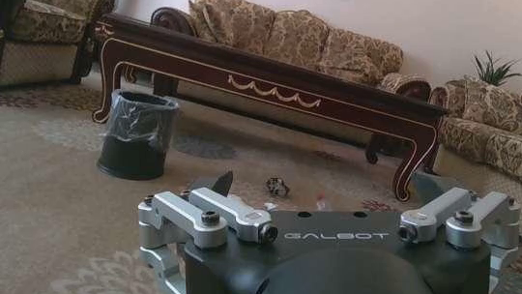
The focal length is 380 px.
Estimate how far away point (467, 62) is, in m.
3.890
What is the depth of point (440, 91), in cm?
281.6
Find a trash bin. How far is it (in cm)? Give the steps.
Location: (138, 134)
Edges: (107, 130), (168, 143)
Size in the image = √((168 − 107)² + (143 − 130)²) = 62 px
Physical size ≈ 19.7 cm
Depth = focal length × physical size / size in the image = 380 × 19.7 / 62 = 120.7 cm
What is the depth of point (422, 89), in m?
2.996
